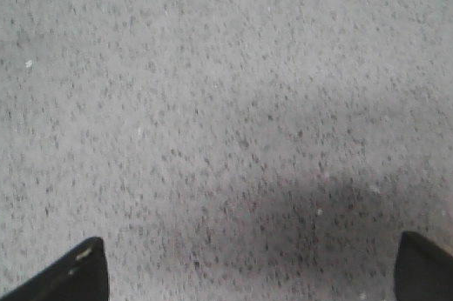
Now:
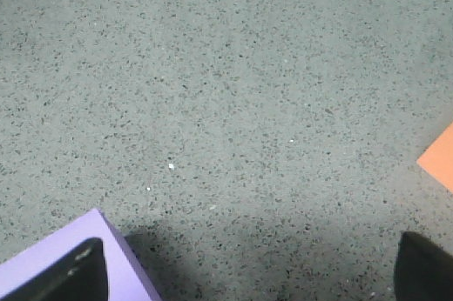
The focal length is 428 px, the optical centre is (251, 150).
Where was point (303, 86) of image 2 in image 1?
[344, 157]
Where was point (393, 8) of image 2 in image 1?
[451, 45]
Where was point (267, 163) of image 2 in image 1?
[305, 260]
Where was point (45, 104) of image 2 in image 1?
[48, 193]
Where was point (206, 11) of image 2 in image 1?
[228, 57]
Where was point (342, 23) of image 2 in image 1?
[390, 69]
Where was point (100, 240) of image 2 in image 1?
on the gripper
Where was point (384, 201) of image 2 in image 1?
hidden
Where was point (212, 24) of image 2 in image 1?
[236, 76]
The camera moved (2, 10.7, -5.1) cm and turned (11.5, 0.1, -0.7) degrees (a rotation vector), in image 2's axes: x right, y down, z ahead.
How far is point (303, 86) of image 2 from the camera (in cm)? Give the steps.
In image 1: (344, 157)
Lens distortion: small
With the camera's turn undone = (344, 157) rotated by (-11.5, -0.1, 0.7) degrees = (345, 246)
Parallax in y = 246 - 86 = 160 px
Pixels from centre = 246 - 150 = 96 px
Depth = (focal length · move down - pixels from centre · move ahead) / parallax = (428 · 10.7 - 96 · (-5.1)) / 160 = (4579.6 - (-489.6)) / 160 = 5069.2 / 160 = 31.7 cm
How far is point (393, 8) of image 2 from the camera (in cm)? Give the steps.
In image 1: (451, 45)
Lens distortion: small
With the camera's turn undone = (451, 45) rotated by (-11.5, -0.1, 0.7) degrees = (445, 135)
Parallax in y = 135 - 8 = 127 px
Pixels from centre = 135 - 150 = -15 px
Depth = (focal length · move down - pixels from centre · move ahead) / parallax = (428 · 10.7 - (-15) · (-5.1)) / 127 = (4579.6 - 76.5) / 127 = 4503.1 / 127 = 35.5 cm
